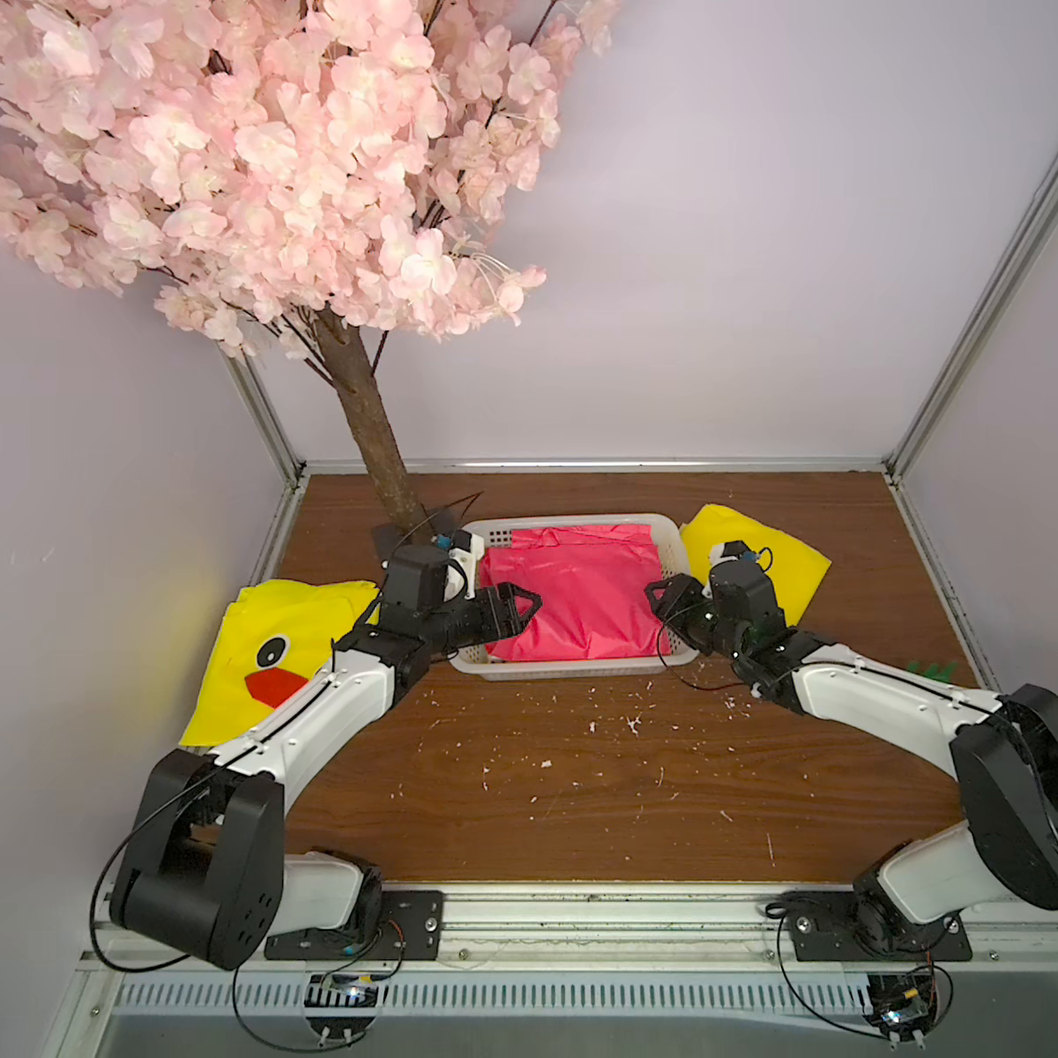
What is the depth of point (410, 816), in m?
0.833
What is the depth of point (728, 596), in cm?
69.6
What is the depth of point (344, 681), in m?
0.574
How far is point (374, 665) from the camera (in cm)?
60.4
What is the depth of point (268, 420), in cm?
114.9
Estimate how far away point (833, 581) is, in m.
1.065
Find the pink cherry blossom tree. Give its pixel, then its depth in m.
(351, 191), 0.512 m
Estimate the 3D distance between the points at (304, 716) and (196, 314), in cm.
50.3
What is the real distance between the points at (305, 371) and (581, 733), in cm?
61.4
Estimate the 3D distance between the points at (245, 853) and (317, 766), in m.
0.106
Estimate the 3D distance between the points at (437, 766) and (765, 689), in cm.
46.7
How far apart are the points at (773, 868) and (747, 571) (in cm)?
39.4
